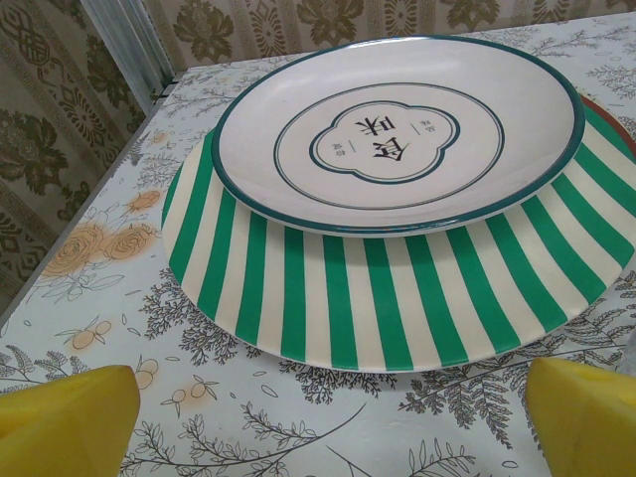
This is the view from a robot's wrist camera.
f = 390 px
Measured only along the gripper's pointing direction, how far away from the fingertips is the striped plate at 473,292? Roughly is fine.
0.06 meters.

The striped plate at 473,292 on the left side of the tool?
Nope.

